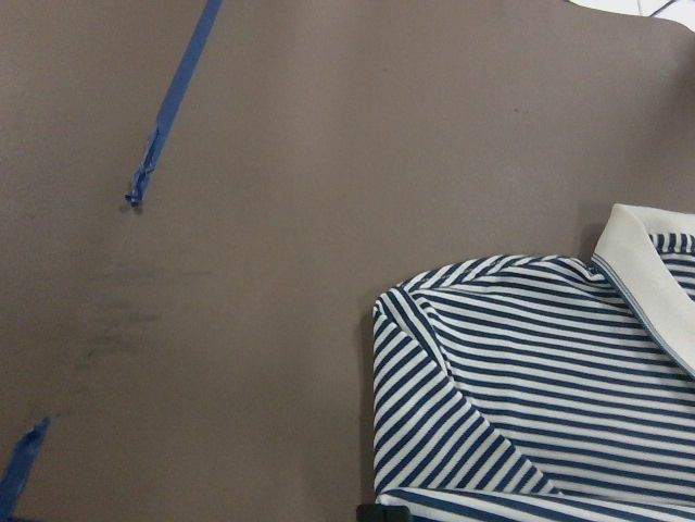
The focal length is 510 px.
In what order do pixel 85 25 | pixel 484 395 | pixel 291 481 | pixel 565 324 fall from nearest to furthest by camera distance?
pixel 291 481
pixel 484 395
pixel 565 324
pixel 85 25

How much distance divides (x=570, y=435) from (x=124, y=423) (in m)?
0.204

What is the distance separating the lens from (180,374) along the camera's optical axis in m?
0.232

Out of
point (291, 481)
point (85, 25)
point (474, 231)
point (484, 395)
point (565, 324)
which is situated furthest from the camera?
point (85, 25)

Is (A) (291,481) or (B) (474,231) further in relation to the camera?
(B) (474,231)

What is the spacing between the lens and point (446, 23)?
1.189 ft

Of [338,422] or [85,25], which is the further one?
[85,25]

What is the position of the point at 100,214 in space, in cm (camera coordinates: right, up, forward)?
(-12.8, 2.5, 26.0)

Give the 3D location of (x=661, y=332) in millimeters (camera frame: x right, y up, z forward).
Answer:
(165, -36, 265)

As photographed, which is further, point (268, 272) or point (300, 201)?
point (300, 201)

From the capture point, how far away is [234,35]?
1.075 ft

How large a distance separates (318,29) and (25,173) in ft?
0.659

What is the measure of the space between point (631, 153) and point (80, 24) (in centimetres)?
36.3

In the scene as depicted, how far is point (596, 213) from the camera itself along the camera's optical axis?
30.9 cm

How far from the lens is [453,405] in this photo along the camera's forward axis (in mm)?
230

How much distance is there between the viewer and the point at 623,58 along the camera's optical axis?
1.226 ft

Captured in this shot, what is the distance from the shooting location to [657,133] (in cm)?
34.5

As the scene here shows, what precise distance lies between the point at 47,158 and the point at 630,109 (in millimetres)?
371

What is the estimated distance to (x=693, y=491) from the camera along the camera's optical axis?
23.7cm

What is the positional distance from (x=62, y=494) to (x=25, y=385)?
0.164 ft

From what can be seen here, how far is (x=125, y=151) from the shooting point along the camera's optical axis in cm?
27.9

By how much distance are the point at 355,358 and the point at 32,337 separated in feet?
0.488

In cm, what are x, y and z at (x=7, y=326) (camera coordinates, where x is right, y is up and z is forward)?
(-15.5, -2.9, 22.9)
